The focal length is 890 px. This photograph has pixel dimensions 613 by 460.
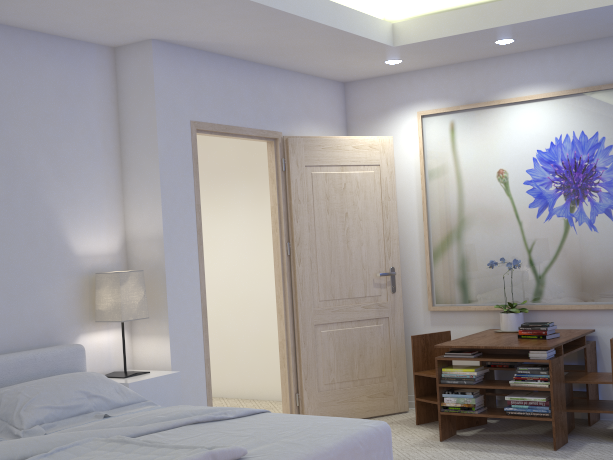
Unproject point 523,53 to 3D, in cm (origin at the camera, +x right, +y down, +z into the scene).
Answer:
(149, -121, 605)

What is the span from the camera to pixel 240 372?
24.6ft

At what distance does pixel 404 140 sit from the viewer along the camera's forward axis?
6578 mm

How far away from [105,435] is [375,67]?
11.9 feet

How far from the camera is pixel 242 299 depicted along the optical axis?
294 inches

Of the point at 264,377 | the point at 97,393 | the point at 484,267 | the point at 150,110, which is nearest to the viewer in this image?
the point at 97,393

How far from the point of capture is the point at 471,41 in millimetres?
5638

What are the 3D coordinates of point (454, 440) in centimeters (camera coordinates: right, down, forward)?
(92, 131, 547)

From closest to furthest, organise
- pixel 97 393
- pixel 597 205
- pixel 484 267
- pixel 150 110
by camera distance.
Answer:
pixel 97 393
pixel 150 110
pixel 597 205
pixel 484 267

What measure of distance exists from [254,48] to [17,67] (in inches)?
57.7

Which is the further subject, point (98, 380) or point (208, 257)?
point (208, 257)

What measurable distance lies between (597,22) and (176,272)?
292cm

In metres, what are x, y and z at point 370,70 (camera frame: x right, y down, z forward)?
(0.46, -1.15, 6.42)

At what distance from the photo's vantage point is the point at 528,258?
605 centimetres

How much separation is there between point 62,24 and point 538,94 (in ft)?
10.2

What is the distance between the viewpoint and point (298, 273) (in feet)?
20.0

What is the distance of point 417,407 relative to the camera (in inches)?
236

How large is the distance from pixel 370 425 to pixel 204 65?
8.98 ft

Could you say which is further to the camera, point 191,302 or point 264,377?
point 264,377

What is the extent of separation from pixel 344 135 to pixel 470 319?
67.2 inches

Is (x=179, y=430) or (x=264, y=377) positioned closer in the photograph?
(x=179, y=430)

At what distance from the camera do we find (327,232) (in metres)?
6.20

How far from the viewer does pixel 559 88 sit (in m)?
5.92
